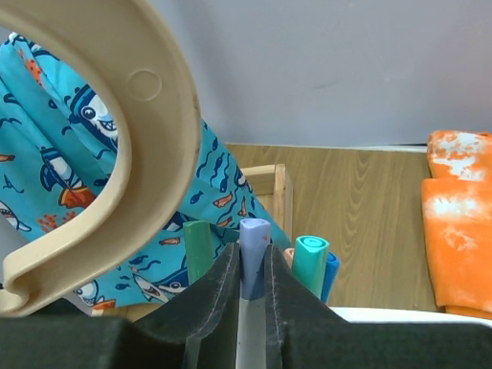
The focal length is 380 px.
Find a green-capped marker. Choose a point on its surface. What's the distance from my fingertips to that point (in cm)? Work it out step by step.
Where the fingertips would meet: at (254, 254), depth ≈ 14.9 cm
Green-capped marker: at (196, 231), depth ≈ 15.5 cm
Ahead = object depth − fingertip depth = 15.5 − 14.9 = 0.6 cm
Right of the fingertips ≈ -2.4 cm
Down from the fingertips ≈ -0.9 cm
Total distance = √(ahead² + right² + down²) = √(0.6² + (-2.4)² + (-0.9)²) = 2.6 cm
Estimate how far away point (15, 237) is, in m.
0.410
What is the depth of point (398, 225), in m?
0.491
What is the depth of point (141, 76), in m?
0.064
